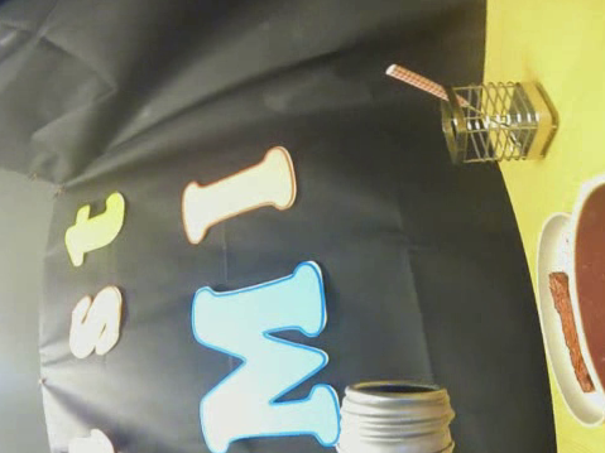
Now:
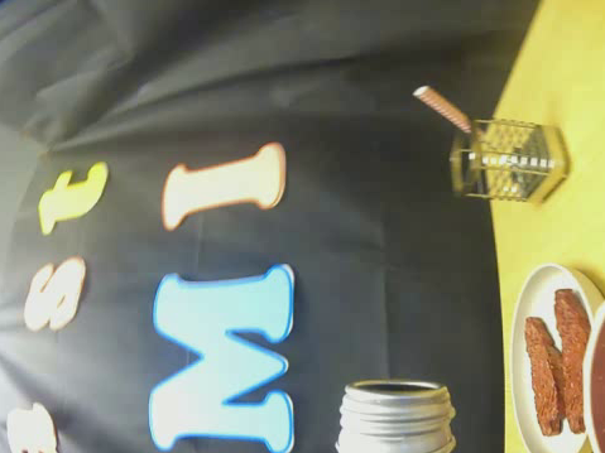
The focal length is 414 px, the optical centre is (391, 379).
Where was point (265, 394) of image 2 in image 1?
[310, 389]
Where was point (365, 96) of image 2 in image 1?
[358, 87]
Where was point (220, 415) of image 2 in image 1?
[269, 415]
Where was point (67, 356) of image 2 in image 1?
[116, 379]
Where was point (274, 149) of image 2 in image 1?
[280, 152]
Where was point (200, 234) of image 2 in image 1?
[224, 244]
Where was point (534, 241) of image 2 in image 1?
[544, 195]
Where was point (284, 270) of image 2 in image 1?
[311, 266]
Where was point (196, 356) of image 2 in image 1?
[238, 361]
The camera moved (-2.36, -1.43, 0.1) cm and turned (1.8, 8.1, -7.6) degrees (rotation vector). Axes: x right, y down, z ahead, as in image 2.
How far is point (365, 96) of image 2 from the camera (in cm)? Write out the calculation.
Same point in image 1: (358, 87)
Lens distortion: too large to triangulate
Depth by eye ≈ 69.3 cm
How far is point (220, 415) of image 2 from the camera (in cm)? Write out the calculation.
Same point in image 1: (269, 415)
Lens distortion: too large to triangulate
Depth by eye ≈ 66.5 cm
